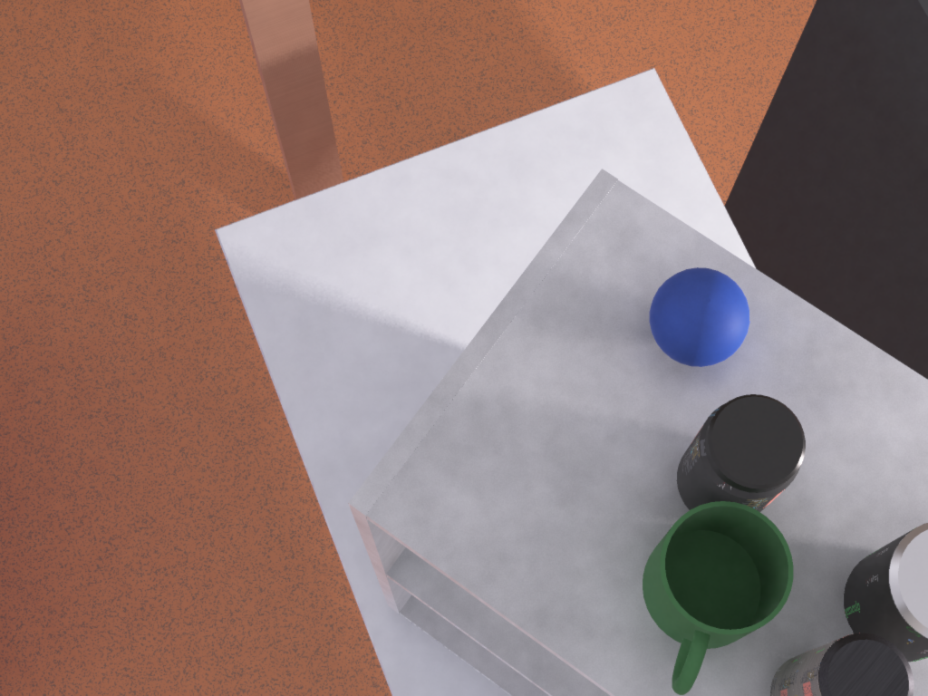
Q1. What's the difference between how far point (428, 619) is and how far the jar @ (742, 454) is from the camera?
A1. Roughly 603 mm farther from the camera.

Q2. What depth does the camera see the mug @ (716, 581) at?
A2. Around 908 mm.

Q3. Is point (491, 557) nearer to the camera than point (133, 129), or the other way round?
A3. I'd say point (491, 557).

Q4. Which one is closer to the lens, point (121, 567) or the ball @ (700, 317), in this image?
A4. The ball @ (700, 317) is the nearer one.

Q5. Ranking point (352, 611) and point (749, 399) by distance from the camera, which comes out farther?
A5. Point (352, 611) is the farther one.

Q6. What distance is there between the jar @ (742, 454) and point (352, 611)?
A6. 1545 mm

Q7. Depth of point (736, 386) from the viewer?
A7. Estimated at 953 mm.

